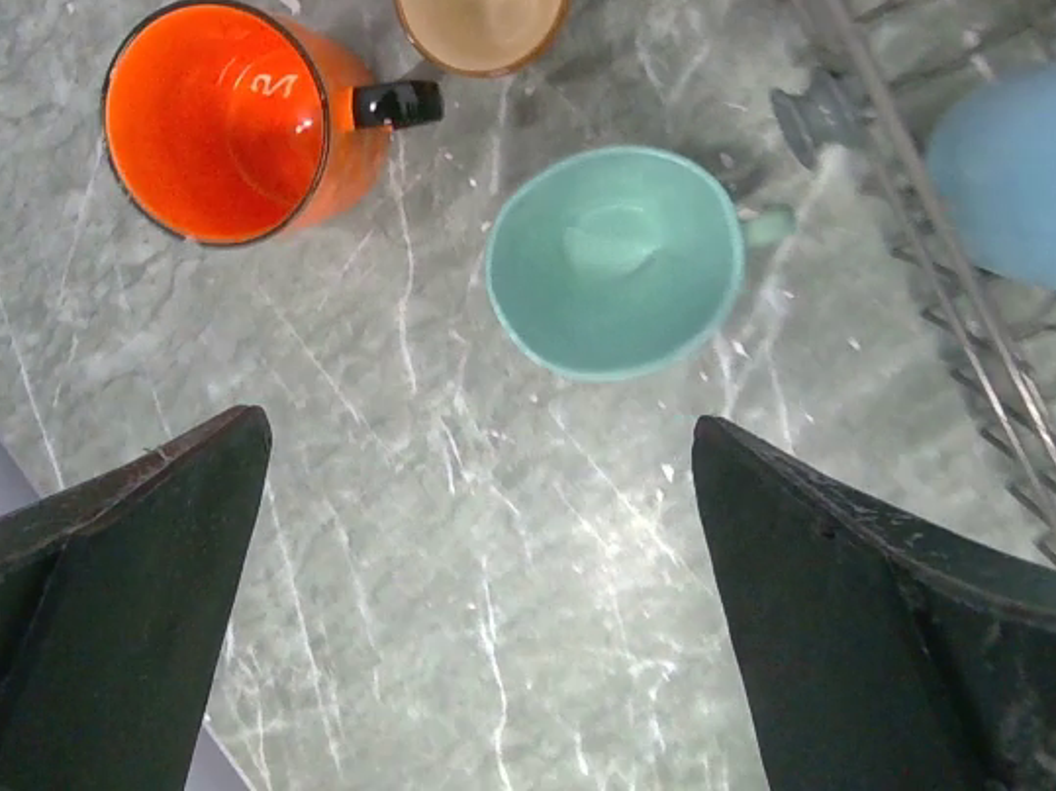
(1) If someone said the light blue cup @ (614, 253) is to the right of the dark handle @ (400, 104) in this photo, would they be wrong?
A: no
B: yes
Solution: A
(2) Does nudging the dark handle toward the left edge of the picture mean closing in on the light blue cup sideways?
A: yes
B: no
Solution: B
